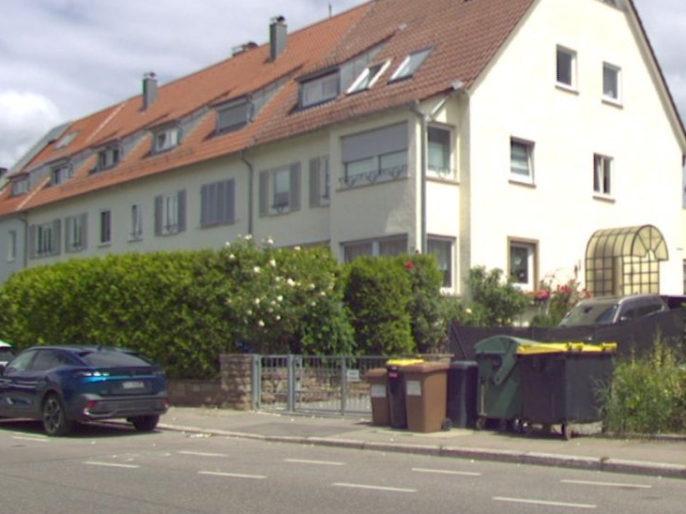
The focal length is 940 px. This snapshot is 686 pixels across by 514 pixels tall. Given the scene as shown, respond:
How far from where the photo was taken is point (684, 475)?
390 inches

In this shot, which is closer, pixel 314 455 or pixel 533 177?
pixel 314 455

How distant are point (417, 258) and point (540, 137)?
227 inches

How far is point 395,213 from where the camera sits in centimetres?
2461

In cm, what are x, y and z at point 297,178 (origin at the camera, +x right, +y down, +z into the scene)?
(-136, -243, 3064)

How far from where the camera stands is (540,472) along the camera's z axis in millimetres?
11182

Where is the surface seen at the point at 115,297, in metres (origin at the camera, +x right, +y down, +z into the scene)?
(-5.06, 0.93, 22.11)

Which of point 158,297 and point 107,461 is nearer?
point 107,461

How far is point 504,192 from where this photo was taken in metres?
25.4

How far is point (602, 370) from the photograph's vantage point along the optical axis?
13.1 m

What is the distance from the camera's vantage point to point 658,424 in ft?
40.9

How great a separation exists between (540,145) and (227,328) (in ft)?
37.6

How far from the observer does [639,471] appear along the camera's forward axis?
10.4 metres

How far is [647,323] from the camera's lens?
64.2ft

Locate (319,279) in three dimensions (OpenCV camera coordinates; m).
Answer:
(-0.44, 0.46, 19.67)

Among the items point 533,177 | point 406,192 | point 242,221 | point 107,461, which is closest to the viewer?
point 107,461

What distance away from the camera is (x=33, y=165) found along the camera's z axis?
186 feet

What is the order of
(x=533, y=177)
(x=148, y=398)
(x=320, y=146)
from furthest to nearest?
(x=320, y=146) → (x=533, y=177) → (x=148, y=398)

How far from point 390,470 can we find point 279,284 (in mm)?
8134

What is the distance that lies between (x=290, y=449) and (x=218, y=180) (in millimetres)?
21141

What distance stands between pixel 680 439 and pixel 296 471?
516 cm

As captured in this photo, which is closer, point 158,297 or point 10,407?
point 10,407

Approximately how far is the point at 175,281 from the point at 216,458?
309 inches
